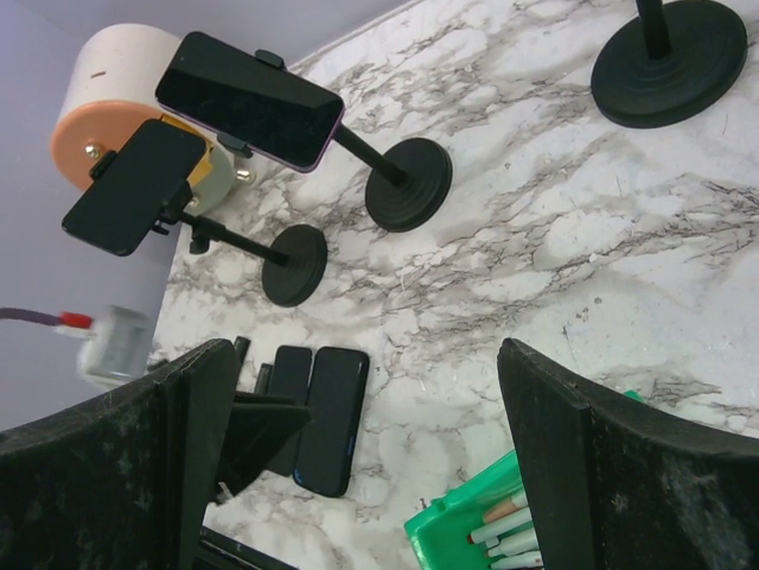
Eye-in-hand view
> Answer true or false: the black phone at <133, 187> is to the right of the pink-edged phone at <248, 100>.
False
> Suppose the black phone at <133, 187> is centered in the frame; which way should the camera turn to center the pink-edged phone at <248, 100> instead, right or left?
Right
